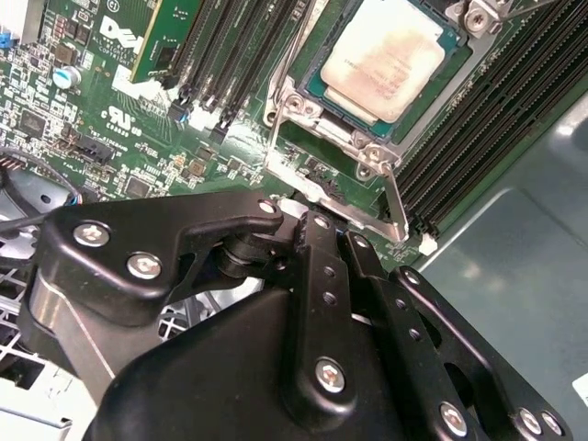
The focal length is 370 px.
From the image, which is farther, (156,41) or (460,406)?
(156,41)

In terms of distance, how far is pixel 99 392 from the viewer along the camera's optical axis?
61mm

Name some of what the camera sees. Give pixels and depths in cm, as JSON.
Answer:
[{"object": "case wall", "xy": [514, 277], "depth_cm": 16.0}, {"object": "silvery cpu cover", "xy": [292, 103], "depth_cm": 16.8}, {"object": "thin metal locking lever", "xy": [395, 197], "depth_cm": 18.9}]

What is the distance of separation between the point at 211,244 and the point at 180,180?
0.362 feet

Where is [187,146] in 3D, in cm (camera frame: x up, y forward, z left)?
(3.7, 18.8, 5.4)

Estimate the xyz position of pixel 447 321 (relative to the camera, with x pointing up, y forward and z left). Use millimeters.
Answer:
(-30, 106, -45)

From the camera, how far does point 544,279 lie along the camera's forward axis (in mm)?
148

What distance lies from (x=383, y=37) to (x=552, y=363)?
141 mm

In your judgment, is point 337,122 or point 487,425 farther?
point 337,122

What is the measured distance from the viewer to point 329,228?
12.9 cm

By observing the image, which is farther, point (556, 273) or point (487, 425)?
point (556, 273)

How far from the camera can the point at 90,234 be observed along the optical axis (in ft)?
0.227

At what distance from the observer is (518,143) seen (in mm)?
181

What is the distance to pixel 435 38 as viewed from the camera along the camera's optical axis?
152 mm

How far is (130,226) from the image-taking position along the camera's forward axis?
0.077 meters

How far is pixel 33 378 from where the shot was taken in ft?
0.599

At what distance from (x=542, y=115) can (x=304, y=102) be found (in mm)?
115

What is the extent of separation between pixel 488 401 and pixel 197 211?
8.5 centimetres
